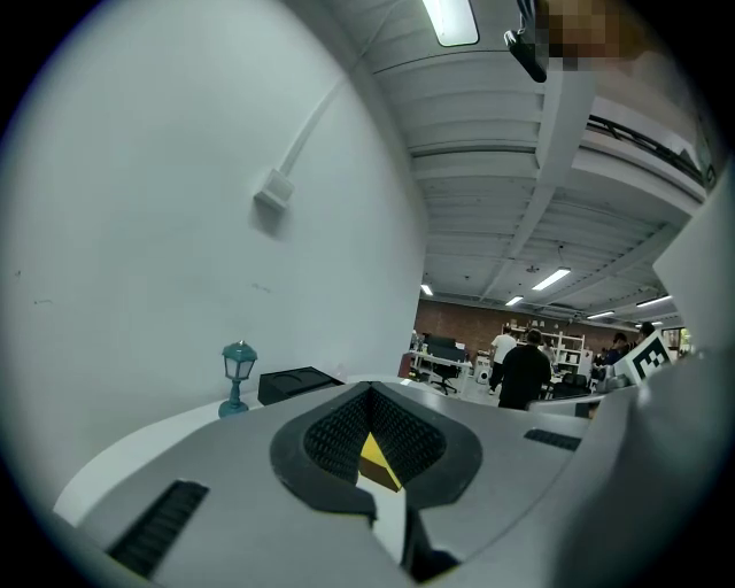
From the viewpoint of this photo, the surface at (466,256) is 302 centimetres away.
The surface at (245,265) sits 39 centimetres from the camera.
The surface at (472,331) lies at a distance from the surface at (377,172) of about 556 centimetres.
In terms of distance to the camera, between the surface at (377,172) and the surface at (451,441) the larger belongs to the surface at (377,172).
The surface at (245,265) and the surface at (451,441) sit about 50 centimetres from each other.
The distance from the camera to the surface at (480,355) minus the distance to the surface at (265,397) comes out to 448 centimetres.
